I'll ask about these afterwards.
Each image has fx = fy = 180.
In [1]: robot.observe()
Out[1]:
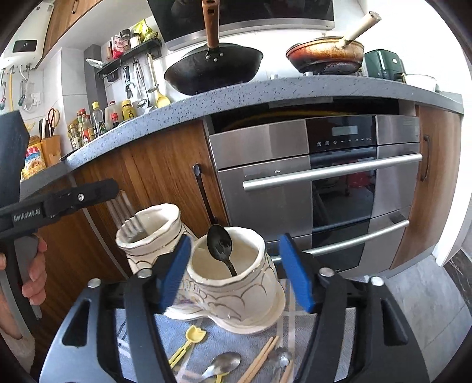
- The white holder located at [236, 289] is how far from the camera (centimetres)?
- Approximately 14.0 cm
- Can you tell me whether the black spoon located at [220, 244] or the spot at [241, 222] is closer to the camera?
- The black spoon located at [220, 244]
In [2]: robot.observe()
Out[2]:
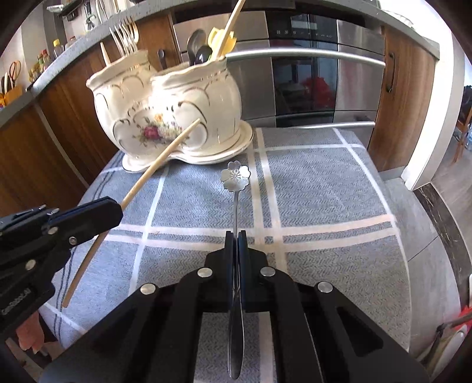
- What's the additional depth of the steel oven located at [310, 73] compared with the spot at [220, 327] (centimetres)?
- Approximately 25.6 cm
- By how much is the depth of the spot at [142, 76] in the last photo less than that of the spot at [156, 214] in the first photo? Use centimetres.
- 7.4 cm
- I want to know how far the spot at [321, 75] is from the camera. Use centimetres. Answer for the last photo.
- Approximately 35.8 cm
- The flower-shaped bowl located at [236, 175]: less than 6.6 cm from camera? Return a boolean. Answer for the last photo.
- False
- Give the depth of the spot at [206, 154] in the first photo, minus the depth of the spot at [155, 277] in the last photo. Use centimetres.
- 23.4 cm
